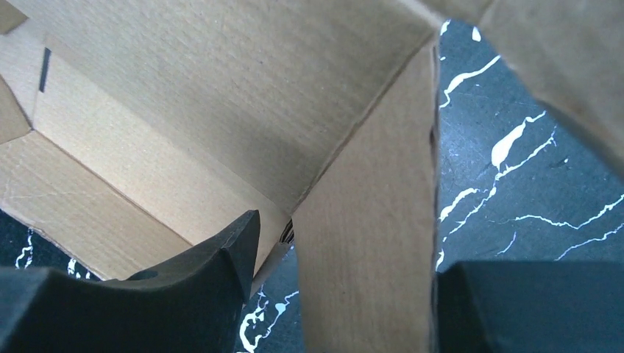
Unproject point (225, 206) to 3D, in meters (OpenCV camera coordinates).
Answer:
(-0.053, 0.016, 0.194)

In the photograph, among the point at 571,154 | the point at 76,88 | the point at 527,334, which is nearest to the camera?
the point at 527,334

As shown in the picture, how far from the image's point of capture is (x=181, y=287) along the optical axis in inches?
2.42

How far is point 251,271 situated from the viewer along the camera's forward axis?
12.6 centimetres

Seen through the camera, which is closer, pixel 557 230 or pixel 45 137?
pixel 557 230

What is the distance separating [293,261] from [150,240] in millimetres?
89

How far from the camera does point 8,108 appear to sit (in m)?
0.200

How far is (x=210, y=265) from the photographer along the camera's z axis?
0.268ft

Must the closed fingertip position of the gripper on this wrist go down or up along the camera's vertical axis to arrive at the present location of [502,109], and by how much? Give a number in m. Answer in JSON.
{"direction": "up", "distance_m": 0.056}

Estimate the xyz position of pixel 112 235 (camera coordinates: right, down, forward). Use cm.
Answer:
(-11.9, 3.3, 18.9)

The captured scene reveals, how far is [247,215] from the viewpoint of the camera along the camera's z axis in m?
0.135

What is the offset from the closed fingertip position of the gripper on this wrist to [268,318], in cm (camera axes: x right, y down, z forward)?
(-2.2, 7.5, 6.2)

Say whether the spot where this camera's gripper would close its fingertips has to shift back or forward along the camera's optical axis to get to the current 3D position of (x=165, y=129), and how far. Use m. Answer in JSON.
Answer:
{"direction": "forward", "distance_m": 0.036}

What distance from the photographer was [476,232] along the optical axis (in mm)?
184

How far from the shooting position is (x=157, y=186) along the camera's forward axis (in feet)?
0.654

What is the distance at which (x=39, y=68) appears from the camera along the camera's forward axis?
0.638 ft

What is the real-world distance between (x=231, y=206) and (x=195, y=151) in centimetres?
3.8

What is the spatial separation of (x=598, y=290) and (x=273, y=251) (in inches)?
6.94

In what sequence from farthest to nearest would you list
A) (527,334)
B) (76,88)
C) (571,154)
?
1. (76,88)
2. (571,154)
3. (527,334)

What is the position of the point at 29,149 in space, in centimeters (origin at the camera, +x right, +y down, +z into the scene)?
(-17.9, -1.9, 20.0)

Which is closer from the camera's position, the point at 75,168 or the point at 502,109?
the point at 502,109

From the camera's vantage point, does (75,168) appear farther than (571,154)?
Yes

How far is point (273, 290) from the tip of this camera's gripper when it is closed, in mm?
83

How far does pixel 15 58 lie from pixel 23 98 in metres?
0.024

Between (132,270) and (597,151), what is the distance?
0.859ft

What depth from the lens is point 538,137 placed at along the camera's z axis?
172 millimetres
